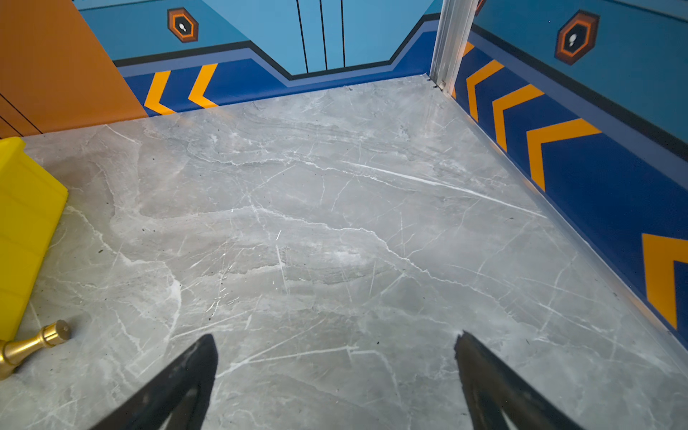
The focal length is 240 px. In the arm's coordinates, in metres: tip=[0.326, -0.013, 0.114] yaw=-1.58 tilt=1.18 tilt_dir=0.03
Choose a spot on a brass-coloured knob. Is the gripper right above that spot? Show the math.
Brass-coloured knob: pixel (53, 335)
Going straight down, the gripper lands at: (345, 384)
Offset right in the image ≈ -0.237 m
Offset up in the image ≈ 0.032 m
Image right, in the arm's axes = (cos(yaw), sin(yaw)) = (cos(-1.58), sin(-1.58)) = (-0.009, -1.000)
Image up, in the arm's axes = (-sin(yaw), cos(yaw)) = (1.000, -0.009)
Move = offset right · image right + offset up · image up = -0.237 · (-0.009, -1.000) + 0.032 · (1.000, -0.009) = (0.034, 0.237) m
Target = tip + move = (0.326, -0.013) + (0.034, 0.237) = (0.360, 0.224) m
Length of the move = √(0.034² + 0.237²) = 0.239 m
Lined up (within 0.02 m)? 0.239 ≥ 0.02, so no
